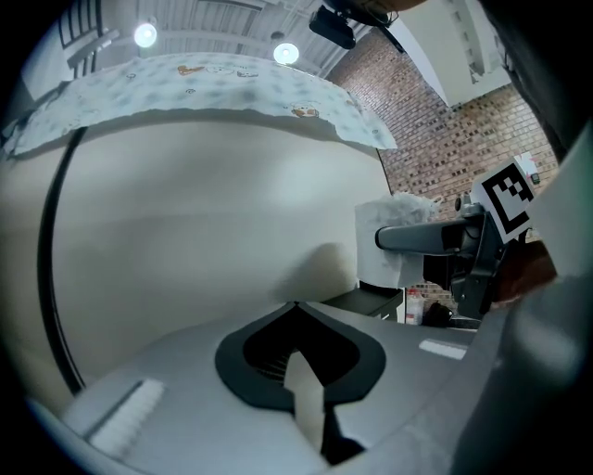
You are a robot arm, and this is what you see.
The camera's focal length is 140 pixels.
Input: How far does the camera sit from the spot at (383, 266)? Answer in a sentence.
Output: The range from the camera to the spot at (383, 266) is 154 millimeters.
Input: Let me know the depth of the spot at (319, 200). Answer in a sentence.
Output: The spot at (319, 200) sits 265 millimeters from the camera.
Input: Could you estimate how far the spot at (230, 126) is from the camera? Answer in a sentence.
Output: The spot at (230, 126) is at a depth of 211 millimeters.
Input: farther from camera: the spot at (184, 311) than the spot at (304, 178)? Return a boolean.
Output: False
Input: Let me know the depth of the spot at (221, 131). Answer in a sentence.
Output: From the look of it, the spot at (221, 131) is 204 millimeters from the camera.
